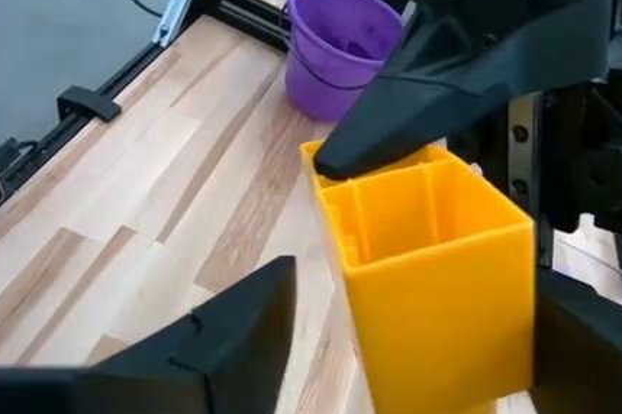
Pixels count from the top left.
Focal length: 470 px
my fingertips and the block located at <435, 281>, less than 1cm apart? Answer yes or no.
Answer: no
